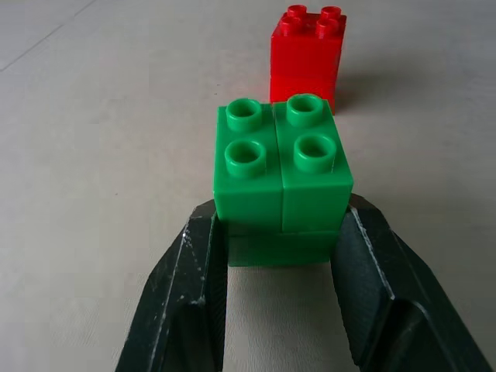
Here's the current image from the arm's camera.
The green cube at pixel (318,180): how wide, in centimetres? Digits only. 1.6
